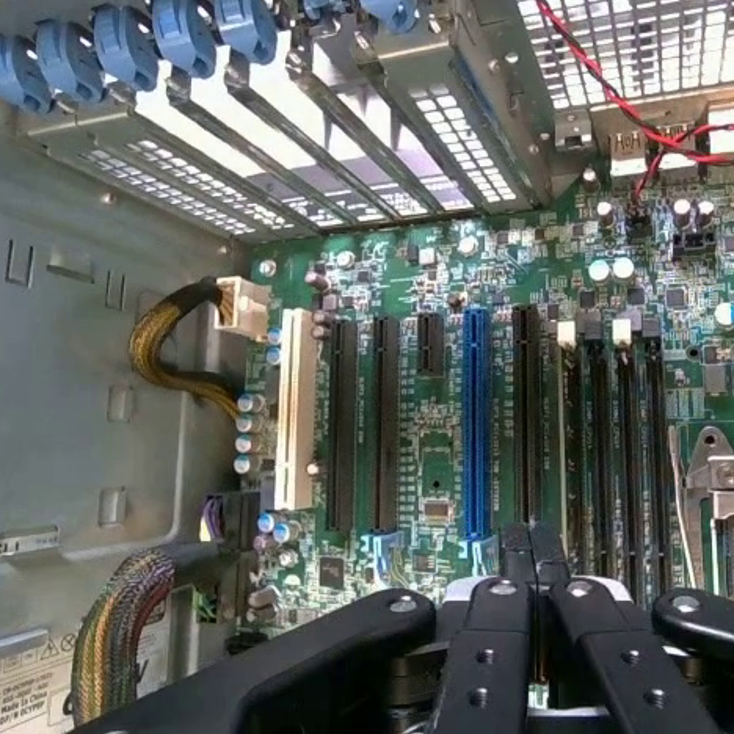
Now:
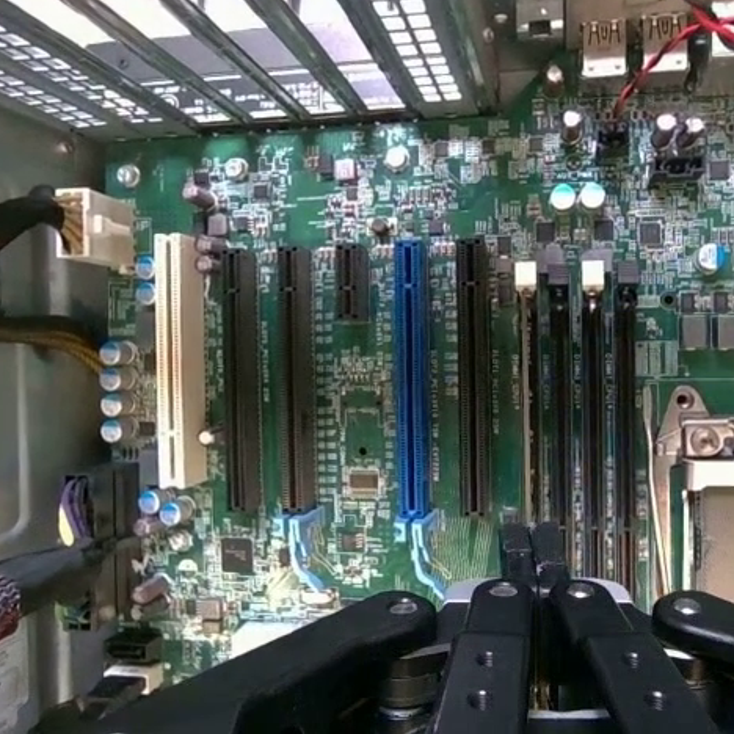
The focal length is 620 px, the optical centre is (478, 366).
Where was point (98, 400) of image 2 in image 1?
[233, 440]
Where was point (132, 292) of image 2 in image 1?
[264, 356]
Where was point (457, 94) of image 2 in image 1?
[512, 195]
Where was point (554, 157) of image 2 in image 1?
[593, 239]
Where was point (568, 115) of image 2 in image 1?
[601, 205]
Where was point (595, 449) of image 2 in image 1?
[631, 483]
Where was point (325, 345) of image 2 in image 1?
[408, 396]
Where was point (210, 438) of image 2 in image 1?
[316, 469]
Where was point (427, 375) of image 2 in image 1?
[489, 419]
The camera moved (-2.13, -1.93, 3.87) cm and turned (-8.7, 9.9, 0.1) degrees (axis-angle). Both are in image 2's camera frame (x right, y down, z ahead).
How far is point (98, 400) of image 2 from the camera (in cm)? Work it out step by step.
Match in image 1: (233, 440)
Lens distortion: small
Corrected for the turn = (233, 440) rotated by (8.7, -9.9, -0.1) degrees = (101, 348)
Parallax in y = 348 - 400 = -52 px
Pixels from centre = 348 - 366 = -18 px
Depth = (focal length * move down - pixels from centre * move ahead) / parallax = (620 * (-1.93) - (-18) * 3.87) / (-52) = (-1196.6 - (-69.66)) / (-52) = -1126.94 / (-52) = 21.7 cm
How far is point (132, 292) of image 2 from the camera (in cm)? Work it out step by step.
Match in image 1: (264, 356)
Lens distortion: small
Corrected for the turn = (264, 356) rotated by (8.7, -9.9, -0.1) degrees = (131, 256)
Parallax in y = 256 - 292 = -36 px
Pixels from centre = 256 - 366 = -110 px
Depth = (focal length * move down - pixels from centre * move ahead) / parallax = (620 * (-1.93) - (-110) * 3.87) / (-36) = (-1196.6 - (-425.7)) / (-36) = -770.9 / (-36) = 21.4 cm
